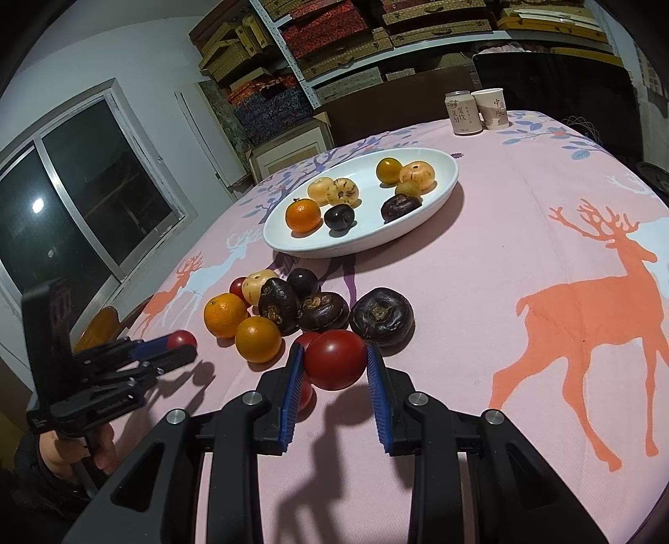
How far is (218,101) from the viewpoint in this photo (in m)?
1.333

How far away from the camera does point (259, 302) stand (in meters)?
0.228

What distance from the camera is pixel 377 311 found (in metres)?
0.168

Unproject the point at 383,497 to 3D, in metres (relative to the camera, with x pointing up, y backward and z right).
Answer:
(-0.109, -0.097, 0.024)

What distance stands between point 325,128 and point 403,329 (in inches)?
56.65

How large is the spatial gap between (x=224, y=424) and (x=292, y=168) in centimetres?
76.1

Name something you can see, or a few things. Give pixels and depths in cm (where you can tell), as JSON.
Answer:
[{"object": "drink can", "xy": [462, 112], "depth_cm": 37.3}, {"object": "dark water chestnut", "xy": [381, 316]}, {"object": "paper cup", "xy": [494, 108], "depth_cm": 34.3}]

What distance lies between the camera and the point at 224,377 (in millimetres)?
210

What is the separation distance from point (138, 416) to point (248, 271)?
251mm

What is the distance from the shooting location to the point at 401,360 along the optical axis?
156 millimetres

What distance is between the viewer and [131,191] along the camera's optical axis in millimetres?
1142

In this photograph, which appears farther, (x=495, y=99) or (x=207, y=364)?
(x=495, y=99)

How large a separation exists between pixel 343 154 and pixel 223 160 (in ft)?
4.201

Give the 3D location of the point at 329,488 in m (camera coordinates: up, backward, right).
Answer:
(-0.113, -0.111, -0.004)

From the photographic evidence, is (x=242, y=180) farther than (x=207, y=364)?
Yes

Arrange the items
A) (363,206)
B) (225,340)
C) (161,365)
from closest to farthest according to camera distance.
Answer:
(161,365) → (225,340) → (363,206)

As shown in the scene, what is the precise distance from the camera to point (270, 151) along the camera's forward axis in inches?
58.04

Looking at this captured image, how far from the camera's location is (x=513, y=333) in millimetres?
130
